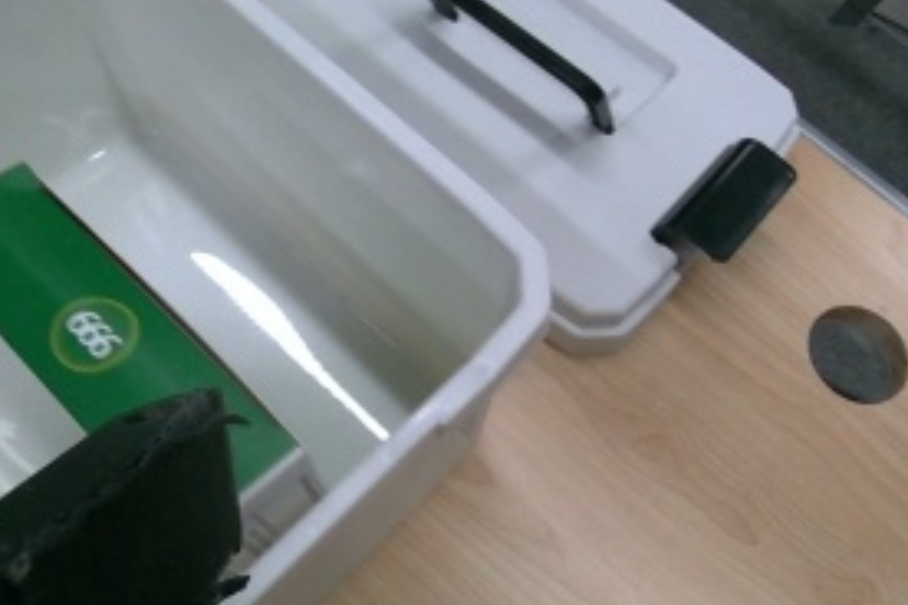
Operator: Given the green box at x=77, y=330 and the grey round plug at x=857, y=356, return the one closer to the camera.
[A] the grey round plug
[B] the green box
Robot: B
Operator: the grey round plug at x=857, y=356, width
[A] 1.8 inches
[B] 3.8 inches
Robot: A
Operator: I want to know how far the grey round plug at x=857, y=356 is from the green box at x=77, y=330.
[A] 2.5 inches
[B] 12.1 inches
[C] 5.5 inches
Robot: B
